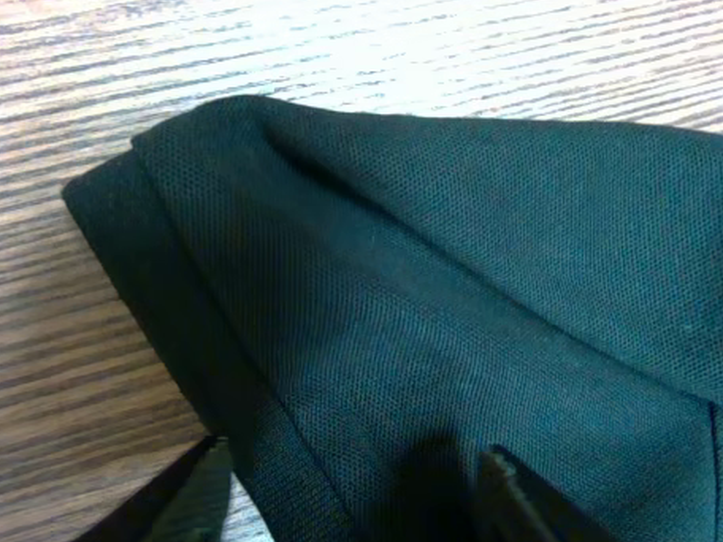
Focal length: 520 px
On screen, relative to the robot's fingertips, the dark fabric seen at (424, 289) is higher.
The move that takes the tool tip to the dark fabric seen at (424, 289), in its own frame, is 1.4 cm to the right, 2.5 cm up and 2.2 cm forward.
